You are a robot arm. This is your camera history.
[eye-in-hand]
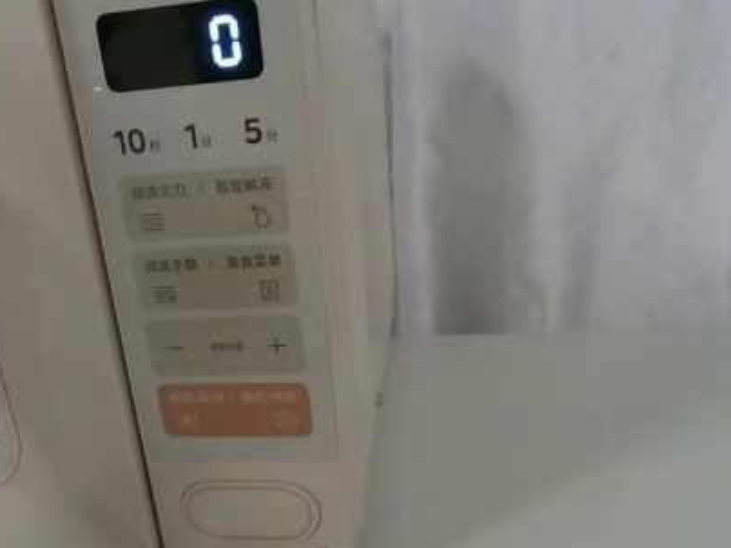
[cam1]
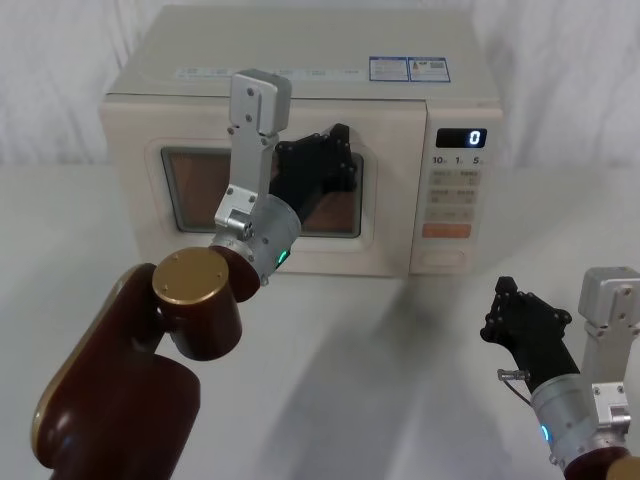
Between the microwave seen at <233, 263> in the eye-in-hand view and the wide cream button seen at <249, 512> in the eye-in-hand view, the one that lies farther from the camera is the wide cream button.
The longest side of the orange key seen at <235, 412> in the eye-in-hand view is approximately 0.058 m.
